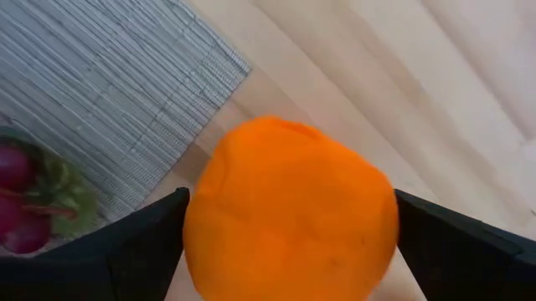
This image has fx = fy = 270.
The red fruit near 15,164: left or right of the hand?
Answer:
left
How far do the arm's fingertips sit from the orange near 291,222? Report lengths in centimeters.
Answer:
2.1
